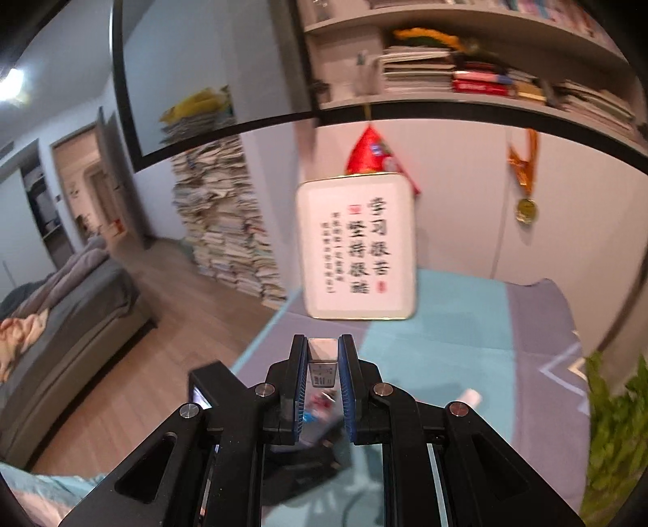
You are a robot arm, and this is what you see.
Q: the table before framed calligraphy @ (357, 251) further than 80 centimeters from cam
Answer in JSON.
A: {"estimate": false}
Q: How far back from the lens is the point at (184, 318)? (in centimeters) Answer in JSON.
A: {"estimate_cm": 136.5}
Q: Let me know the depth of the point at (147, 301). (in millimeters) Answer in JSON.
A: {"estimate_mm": 1603}
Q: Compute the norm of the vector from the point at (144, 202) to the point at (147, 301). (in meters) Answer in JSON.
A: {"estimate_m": 1.666}
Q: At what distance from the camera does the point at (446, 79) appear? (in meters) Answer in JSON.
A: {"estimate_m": 0.420}
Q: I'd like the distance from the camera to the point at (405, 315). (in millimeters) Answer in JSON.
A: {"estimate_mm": 407}
